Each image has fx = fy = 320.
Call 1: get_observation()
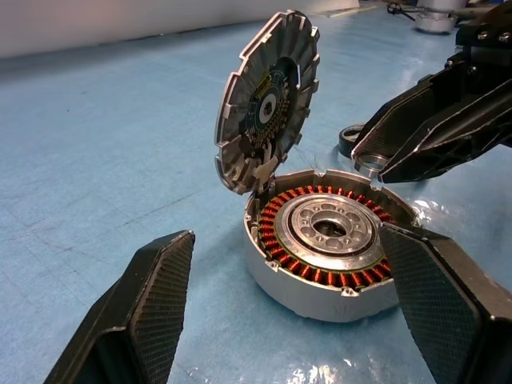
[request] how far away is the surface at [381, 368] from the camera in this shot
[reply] Relative to the camera, the surface at [381, 368] sits at a depth of 13.5 centimetres.
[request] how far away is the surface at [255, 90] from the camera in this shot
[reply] Seen from the camera, the surface at [255, 90] lies at a depth of 13.8 centimetres.
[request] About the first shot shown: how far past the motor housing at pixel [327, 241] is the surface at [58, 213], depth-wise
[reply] Subtracting the depth of the motor housing at pixel [327, 241] from that of the surface at [58, 213] gives 4.6 centimetres.
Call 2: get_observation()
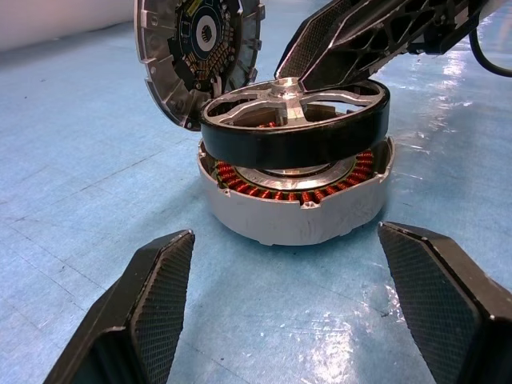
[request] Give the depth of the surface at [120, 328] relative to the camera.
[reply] The depth of the surface at [120, 328] is 6.1 centimetres.
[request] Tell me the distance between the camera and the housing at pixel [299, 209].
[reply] The picture puts the housing at pixel [299, 209] at a depth of 11.6 centimetres.
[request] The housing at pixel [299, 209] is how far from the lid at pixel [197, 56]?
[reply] The vector from the lid at pixel [197, 56] to the housing at pixel [299, 209] has a length of 8.6 centimetres.
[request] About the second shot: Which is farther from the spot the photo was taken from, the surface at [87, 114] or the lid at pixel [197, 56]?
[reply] Of the surface at [87, 114] and the lid at pixel [197, 56], the one sitting further away is the surface at [87, 114].
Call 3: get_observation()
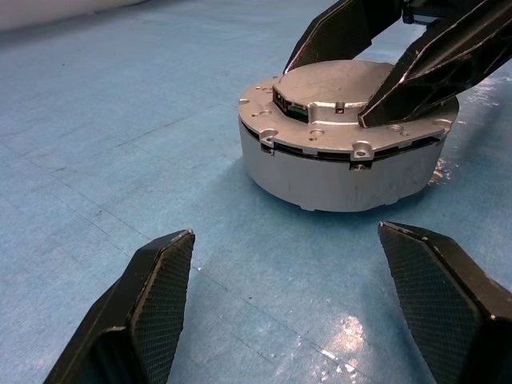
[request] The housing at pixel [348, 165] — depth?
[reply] The housing at pixel [348, 165] is at a depth of 10.8 centimetres.
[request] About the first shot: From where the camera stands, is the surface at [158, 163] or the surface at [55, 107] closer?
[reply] Looking at the surface at [158, 163] and the surface at [55, 107], what sits nearer the lens is the surface at [158, 163].
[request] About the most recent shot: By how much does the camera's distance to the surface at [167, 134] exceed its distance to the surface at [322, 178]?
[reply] Compared with the surface at [322, 178], the surface at [167, 134] is farther from the lens by 8.5 centimetres.
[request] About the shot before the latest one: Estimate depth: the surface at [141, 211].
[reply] Seen from the camera, the surface at [141, 211] lies at a depth of 16.6 centimetres.
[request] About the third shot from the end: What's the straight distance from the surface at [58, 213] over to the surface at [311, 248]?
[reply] distance from the surface at [58, 213] to the surface at [311, 248] is roughly 16.1 centimetres
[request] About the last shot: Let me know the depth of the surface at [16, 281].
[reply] The distance from the camera to the surface at [16, 281] comes out to 11.8 centimetres.
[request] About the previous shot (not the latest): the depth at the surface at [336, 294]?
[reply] The depth of the surface at [336, 294] is 12.2 centimetres.
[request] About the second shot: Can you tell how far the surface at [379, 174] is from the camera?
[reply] From the lens, the surface at [379, 174] is about 12.7 centimetres away.
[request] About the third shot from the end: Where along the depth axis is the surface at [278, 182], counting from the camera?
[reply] The distance from the camera to the surface at [278, 182] is 19.1 centimetres.
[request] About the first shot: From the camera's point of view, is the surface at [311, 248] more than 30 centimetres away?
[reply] No
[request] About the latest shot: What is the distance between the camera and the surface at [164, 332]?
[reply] From where the picture was taken, the surface at [164, 332] is about 7.7 centimetres away.
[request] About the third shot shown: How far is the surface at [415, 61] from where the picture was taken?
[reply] From the lens, the surface at [415, 61] is about 10.2 centimetres away.
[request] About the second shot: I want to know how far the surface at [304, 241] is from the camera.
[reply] The distance from the camera to the surface at [304, 241] comes out to 12.5 centimetres.
